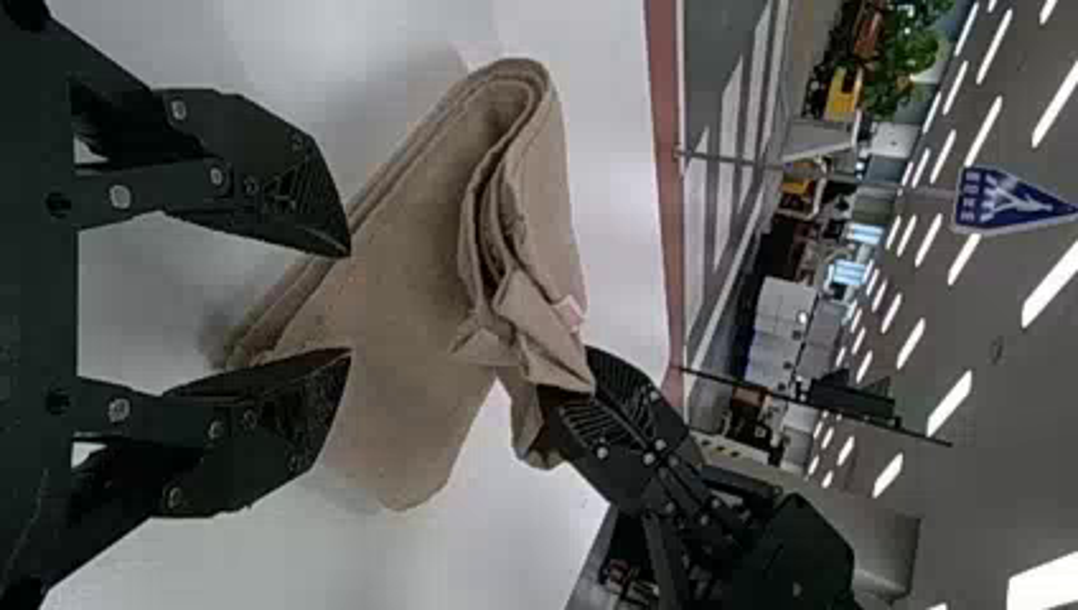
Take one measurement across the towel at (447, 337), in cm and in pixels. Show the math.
True size ≈ 17.8 cm
Endpoints: (331, 467), (569, 202)
Size in pixels = √((569 - 331)² + (467 - 202)²) = 356 px
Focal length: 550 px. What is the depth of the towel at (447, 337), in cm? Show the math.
Depth = focal length · true size / size in pixels = 550 · 17.8 / 356 = 27.5 cm
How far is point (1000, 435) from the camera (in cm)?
440.7
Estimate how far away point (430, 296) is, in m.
0.291
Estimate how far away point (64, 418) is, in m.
0.092
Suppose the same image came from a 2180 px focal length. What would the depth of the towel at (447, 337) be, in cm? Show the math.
Depth = focal length · true size / size in pixels = 2180 · 17.8 / 356 = 109.0 cm
